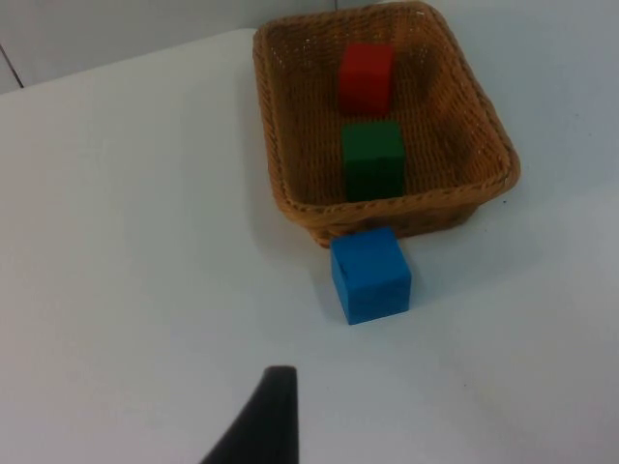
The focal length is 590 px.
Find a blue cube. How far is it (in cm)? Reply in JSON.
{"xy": [369, 275], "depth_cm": 42.7}
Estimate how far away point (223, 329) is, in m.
0.46
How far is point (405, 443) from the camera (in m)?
0.40
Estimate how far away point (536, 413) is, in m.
0.41
